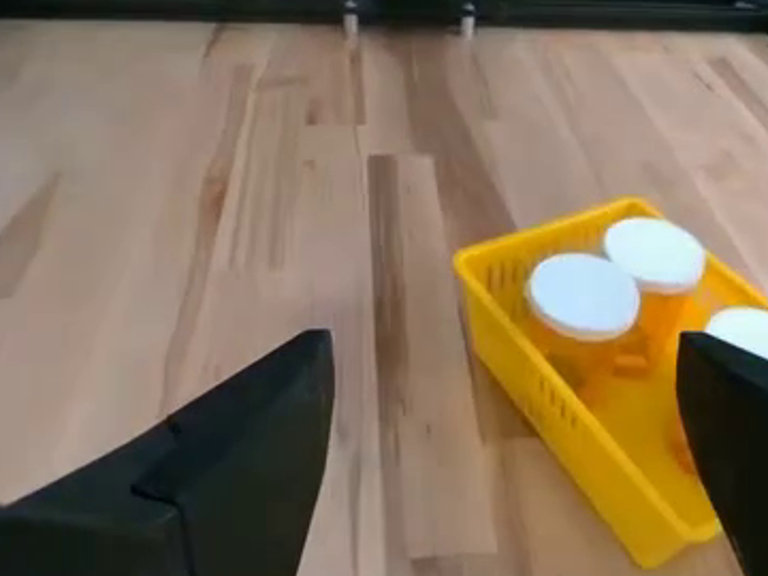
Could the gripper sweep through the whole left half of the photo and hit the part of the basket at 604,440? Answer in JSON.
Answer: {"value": "no"}
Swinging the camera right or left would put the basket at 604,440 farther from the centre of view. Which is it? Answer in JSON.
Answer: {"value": "left"}
